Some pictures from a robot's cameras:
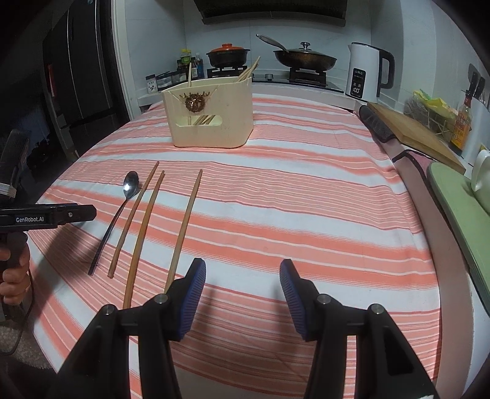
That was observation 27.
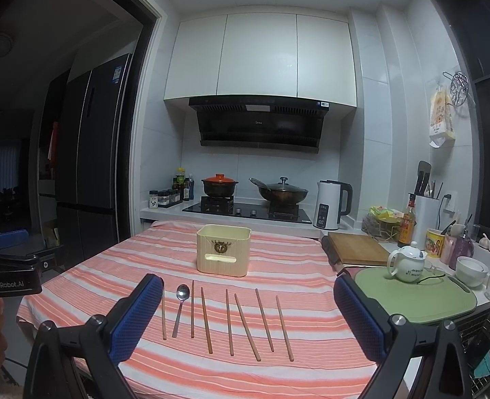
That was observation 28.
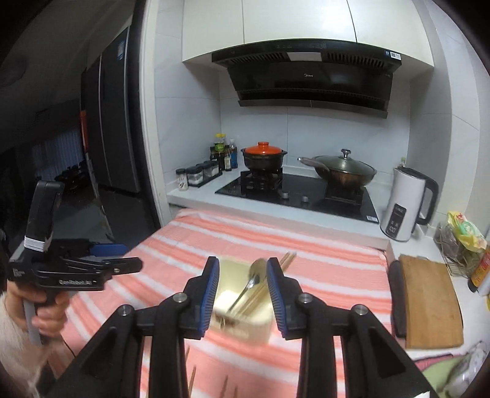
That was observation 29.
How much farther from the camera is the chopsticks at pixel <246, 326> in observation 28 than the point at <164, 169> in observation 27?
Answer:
3.3 inches
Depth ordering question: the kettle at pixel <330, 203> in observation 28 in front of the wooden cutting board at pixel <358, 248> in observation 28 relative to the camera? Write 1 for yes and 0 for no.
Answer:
0
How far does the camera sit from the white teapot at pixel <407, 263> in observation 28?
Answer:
roughly 16.2 inches
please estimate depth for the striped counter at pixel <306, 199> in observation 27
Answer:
roughly 9.3 inches
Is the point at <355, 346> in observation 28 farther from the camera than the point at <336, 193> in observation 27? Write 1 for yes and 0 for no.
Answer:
1
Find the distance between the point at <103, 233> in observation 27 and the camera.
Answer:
roughly 8.3 inches
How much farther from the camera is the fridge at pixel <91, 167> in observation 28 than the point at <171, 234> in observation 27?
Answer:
37.2 inches
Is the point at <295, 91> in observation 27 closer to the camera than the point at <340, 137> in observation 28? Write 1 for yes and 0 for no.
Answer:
1
